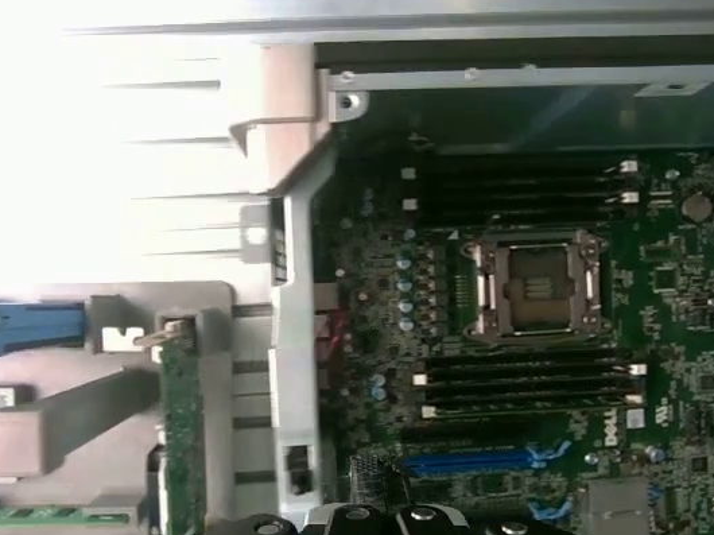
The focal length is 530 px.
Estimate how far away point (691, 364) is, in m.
0.370
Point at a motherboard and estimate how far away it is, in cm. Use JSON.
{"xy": [526, 341], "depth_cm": 36.2}
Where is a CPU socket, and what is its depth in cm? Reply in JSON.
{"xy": [538, 278], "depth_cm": 36.2}
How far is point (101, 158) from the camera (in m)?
0.371
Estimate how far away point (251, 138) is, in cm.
21.5
